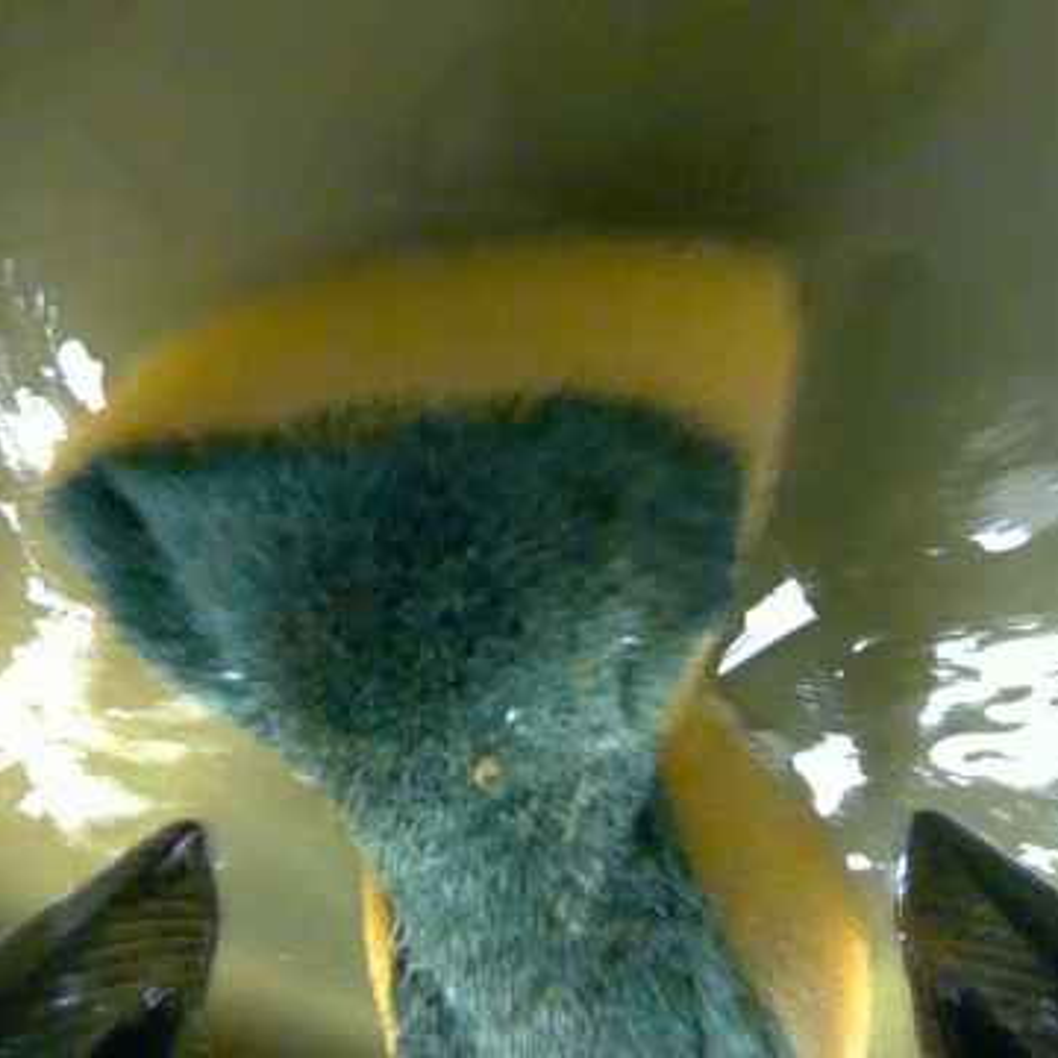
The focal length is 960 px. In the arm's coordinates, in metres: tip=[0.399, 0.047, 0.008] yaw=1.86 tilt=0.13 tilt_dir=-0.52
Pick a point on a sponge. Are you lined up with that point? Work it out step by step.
Sponge: at (407, 504)
Going straight down, the gripper lands at: (554, 868)
Offset right in the image ~ -0.010 m
Offset up in the image ~ 0.045 m
Image right, in the arm's axes = (cos(yaw), sin(yaw)) = (cos(1.86), sin(1.86)) = (-0.285, 0.958)
Image up, in the arm's axes = (-sin(yaw), cos(yaw)) = (-0.958, -0.285)
Move = offset right * image right + offset up * image up = -0.010 * (-0.285, 0.958) + 0.045 * (-0.958, -0.285) = (-0.040, -0.022) m
New position = tip + move = (0.399, 0.047) + (-0.040, -0.022) = (0.359, 0.025) m
Length of the move = sqrt((-0.040)**2 + (-0.022)**2) = 0.046 m
Lined up (within 0.02 m)? 0.046 >= 0.02, so no
